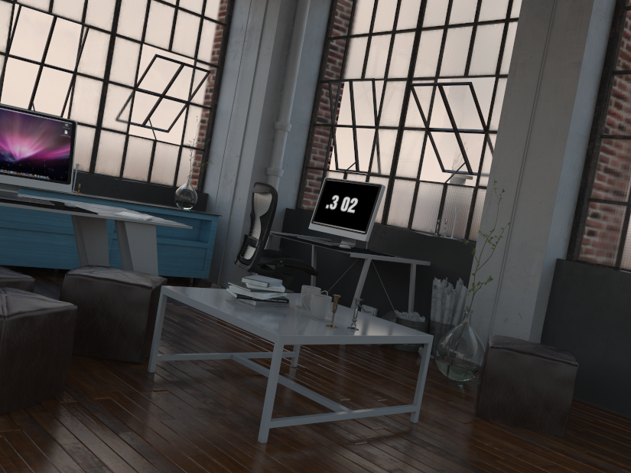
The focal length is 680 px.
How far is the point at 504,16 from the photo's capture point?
5503 millimetres

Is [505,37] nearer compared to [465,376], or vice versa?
[465,376]

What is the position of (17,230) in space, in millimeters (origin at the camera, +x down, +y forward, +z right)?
(-46, 5400, -2390)

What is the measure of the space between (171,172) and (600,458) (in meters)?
5.03

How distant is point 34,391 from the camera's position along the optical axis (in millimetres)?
2675

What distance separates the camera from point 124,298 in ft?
11.5

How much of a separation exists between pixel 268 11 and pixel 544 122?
3.19 meters

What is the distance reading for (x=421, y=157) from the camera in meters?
5.98

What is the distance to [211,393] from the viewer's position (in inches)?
129

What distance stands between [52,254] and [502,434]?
12.8 feet

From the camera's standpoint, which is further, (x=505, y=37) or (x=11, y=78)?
(x=11, y=78)

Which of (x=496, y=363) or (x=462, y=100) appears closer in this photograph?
(x=496, y=363)

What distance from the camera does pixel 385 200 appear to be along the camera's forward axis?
20.4ft

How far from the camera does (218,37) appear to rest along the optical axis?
719 cm

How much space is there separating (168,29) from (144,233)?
318 cm

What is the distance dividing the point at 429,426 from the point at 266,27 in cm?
466

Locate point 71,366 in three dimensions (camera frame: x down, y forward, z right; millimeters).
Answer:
(636, 3303, -1197)

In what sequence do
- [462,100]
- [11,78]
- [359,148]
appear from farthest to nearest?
[359,148]
[11,78]
[462,100]

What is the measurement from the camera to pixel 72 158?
14.4 ft

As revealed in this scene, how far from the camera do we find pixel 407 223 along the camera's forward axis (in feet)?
19.8

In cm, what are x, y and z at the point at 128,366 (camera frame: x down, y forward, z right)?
(67, 345, -96)

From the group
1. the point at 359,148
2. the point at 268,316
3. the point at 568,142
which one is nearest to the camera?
the point at 268,316

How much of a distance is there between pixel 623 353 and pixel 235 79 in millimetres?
4553
